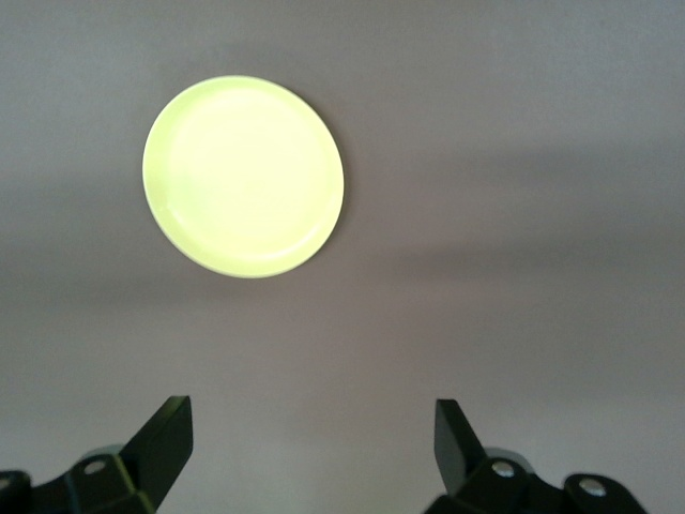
What is the remaining forward travel for the fingers to reach the yellow plate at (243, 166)? Reply in plain English.
Answer:
Roughly 10 inches.
What lateral and vertical jog brings the TCP onto the line toward the yellow plate? Reply in plain English.
Answer:
You'd go 3 inches left and 5 inches up.
